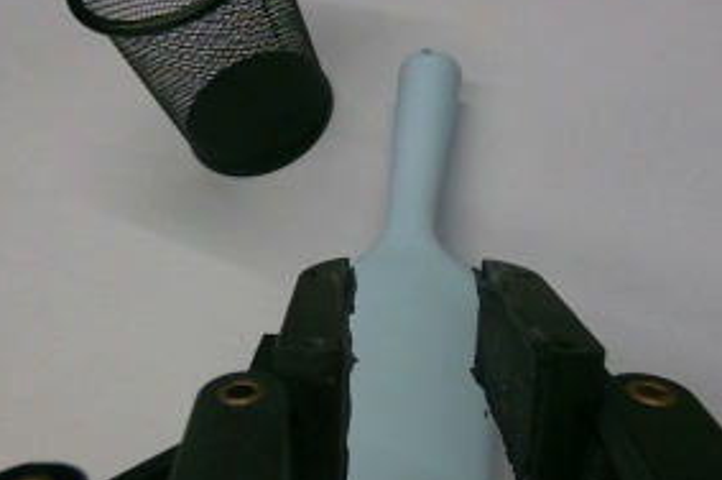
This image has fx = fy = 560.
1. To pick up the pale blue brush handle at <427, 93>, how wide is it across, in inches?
0.9 in
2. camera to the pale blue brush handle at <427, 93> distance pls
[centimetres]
24.6 cm, roughly.
